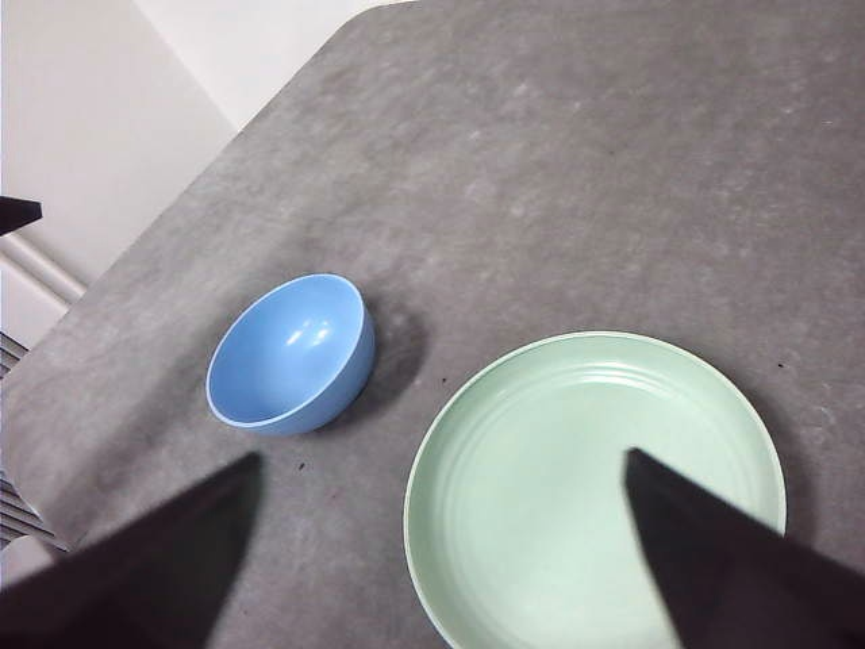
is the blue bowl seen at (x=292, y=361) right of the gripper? No
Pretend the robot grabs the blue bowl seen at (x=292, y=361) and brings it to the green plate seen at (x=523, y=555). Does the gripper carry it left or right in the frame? Right
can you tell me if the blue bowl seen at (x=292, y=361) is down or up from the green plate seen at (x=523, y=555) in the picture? Up
